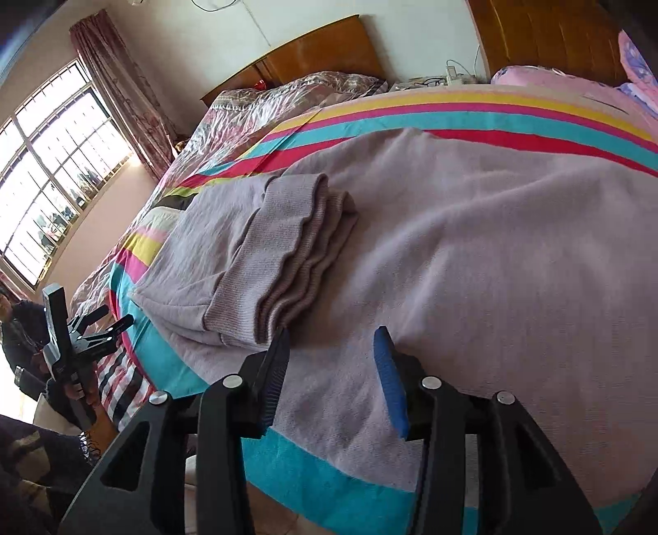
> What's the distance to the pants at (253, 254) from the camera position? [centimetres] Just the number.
17.7
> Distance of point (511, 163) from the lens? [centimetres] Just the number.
15.1
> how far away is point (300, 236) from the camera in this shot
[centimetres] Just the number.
17.6
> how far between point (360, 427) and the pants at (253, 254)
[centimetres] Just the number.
13.3
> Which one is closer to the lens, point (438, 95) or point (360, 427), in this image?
point (360, 427)
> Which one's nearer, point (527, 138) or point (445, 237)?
point (445, 237)
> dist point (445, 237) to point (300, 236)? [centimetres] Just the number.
9.7
